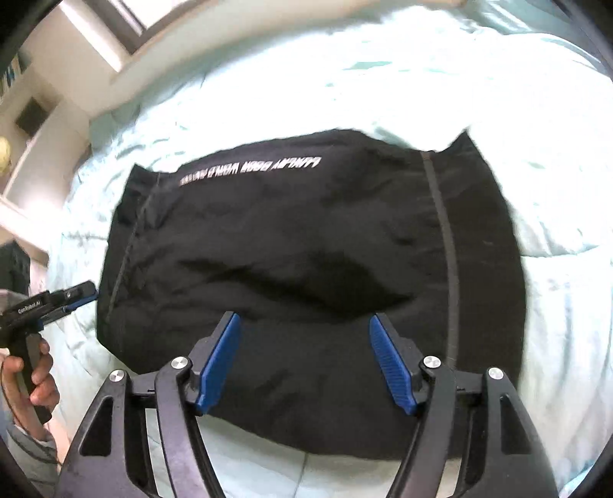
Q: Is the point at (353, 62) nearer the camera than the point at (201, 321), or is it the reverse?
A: Comparing the point at (353, 62) with the point at (201, 321), the nearer to the camera is the point at (201, 321).
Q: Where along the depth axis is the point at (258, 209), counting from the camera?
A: The point at (258, 209) is at a depth of 0.191m.
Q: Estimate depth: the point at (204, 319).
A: The picture puts the point at (204, 319) at a depth of 0.175m.
